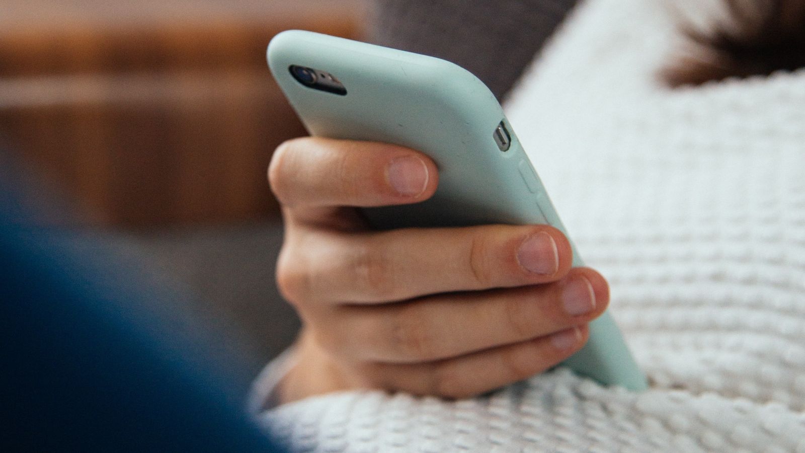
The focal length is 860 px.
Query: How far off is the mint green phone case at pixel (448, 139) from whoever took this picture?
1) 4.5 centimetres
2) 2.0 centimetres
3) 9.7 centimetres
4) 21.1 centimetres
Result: 4
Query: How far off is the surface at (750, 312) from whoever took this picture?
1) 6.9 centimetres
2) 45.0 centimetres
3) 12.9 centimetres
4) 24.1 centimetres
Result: 4
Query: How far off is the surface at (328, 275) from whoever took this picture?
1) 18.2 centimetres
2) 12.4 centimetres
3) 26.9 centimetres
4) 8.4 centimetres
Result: 3
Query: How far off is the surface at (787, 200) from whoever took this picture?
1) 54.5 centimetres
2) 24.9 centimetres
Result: 2
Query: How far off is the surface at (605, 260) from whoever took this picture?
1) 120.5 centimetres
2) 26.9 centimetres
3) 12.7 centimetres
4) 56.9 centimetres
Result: 2
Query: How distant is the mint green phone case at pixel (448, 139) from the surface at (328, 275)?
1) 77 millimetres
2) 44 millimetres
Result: 1
